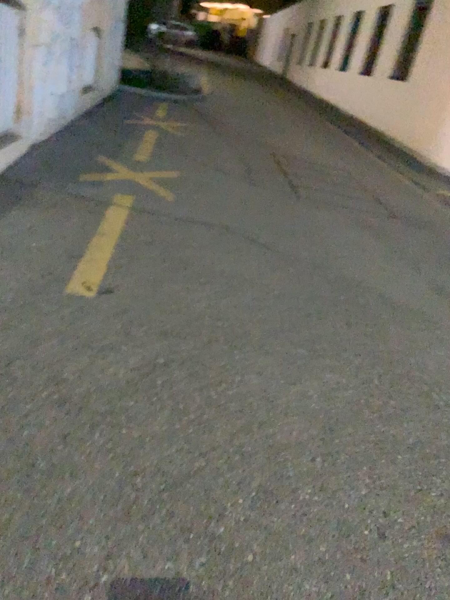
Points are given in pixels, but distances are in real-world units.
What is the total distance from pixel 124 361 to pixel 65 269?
2.81ft

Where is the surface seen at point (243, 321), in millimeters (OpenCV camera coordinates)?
(107, 151, 2752)

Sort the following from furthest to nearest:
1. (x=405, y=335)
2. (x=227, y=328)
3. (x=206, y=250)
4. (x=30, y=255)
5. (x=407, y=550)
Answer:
1. (x=206, y=250)
2. (x=405, y=335)
3. (x=30, y=255)
4. (x=227, y=328)
5. (x=407, y=550)

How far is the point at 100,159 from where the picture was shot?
4887 mm

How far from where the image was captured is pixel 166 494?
1.63 meters

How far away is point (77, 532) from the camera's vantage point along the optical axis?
1.44 metres

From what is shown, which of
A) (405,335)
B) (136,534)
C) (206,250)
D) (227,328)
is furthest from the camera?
(206,250)

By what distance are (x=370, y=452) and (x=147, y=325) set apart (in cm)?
117

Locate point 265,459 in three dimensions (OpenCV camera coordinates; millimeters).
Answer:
(151, 617, 1870)

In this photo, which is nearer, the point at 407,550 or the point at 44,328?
the point at 407,550

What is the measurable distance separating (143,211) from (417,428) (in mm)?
2581

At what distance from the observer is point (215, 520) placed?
1585 mm

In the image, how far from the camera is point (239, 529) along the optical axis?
1.57 metres

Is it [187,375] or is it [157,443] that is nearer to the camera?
[157,443]

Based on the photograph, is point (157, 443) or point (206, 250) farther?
point (206, 250)

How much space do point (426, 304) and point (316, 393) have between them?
5.54 ft

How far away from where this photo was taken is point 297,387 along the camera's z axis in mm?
2336

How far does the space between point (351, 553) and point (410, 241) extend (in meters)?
3.88

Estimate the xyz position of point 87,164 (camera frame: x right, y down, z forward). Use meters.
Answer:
(-1.27, -1.20, 4.65)

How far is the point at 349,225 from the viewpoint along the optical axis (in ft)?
16.2

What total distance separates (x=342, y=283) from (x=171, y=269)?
49.9 inches

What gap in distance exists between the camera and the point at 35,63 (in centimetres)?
409

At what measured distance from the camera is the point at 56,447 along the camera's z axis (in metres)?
1.69
